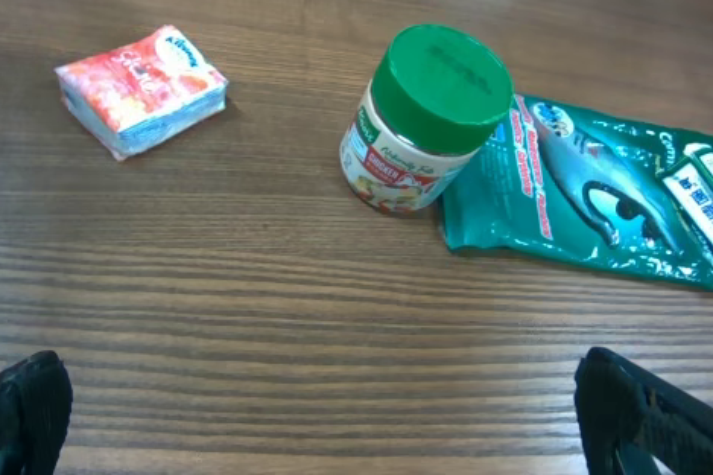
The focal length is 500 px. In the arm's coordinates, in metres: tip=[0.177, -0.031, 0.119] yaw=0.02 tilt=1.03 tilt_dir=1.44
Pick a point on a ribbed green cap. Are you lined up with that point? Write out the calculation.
Ribbed green cap: at (443, 84)
Spot straight below the gripper: (241, 445)
Offset right in the image ≈ 0.070 m
Offset up in the image ≈ 0.147 m
Image right, in the arm's axes = (cos(yaw), sin(yaw)) = (cos(0.02), sin(0.02)) = (1.000, 0.020)
Image up, in the arm's axes = (-sin(yaw), cos(yaw)) = (-0.020, 1.000)
Move = offset right * image right + offset up * image up = 0.070 * (1.000, 0.020) + 0.147 * (-0.020, 1.000) = (0.067, 0.148) m
New position = tip + move = (0.177, -0.031) + (0.067, 0.148) = (0.244, 0.117) m
Length of the move = sqrt(0.067^2 + 0.148^2) = 0.162 m
Lined up (within 0.02 m)? 0.162 >= 0.02, so no
